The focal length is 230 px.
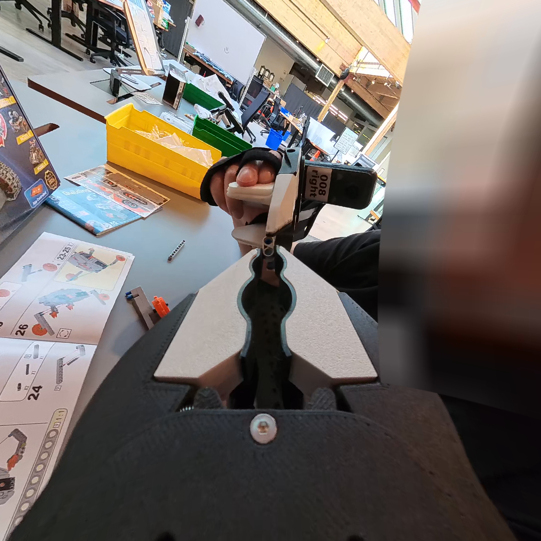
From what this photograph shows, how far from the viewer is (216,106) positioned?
156.7 cm

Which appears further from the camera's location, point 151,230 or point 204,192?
point 151,230

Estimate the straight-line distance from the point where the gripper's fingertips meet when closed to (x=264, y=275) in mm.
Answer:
355

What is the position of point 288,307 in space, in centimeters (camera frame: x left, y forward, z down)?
(-0.8, 10.4, 1.7)

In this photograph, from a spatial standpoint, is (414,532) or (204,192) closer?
(414,532)

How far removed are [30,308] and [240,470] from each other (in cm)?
36.6

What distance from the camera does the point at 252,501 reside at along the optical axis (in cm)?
4.1

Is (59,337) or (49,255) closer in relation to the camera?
(59,337)

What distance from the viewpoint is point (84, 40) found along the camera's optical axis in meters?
3.495

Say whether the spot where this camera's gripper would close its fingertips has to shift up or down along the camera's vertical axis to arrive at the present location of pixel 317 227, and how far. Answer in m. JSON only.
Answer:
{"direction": "up", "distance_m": 0.650}

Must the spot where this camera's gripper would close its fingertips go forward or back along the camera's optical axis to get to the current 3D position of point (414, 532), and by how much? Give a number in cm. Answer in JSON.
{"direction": "back", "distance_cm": 11.5}

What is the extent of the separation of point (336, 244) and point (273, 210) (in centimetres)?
35.6

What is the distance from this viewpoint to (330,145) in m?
4.231

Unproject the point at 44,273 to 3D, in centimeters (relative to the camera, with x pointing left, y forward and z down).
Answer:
(31.4, 31.5, 0.4)

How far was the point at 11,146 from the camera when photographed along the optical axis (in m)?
0.314

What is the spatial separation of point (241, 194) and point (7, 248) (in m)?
0.369

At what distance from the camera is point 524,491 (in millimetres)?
188

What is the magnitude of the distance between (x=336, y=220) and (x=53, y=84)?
13.393ft

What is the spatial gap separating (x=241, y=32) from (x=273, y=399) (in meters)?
4.230

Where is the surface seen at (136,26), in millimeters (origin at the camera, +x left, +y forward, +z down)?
(597, 1012, -1090)

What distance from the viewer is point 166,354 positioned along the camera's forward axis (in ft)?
0.233

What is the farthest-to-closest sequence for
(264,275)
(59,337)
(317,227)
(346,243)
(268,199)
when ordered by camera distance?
(317,227) → (264,275) → (346,243) → (59,337) → (268,199)

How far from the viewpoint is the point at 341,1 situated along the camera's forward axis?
4367mm

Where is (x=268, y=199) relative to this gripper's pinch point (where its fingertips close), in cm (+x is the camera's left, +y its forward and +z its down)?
(0.1, 2.4, -4.1)

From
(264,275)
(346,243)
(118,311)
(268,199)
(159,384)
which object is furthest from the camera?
(264,275)

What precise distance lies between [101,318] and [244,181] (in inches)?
10.88

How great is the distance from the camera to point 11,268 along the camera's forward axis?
0.300 m
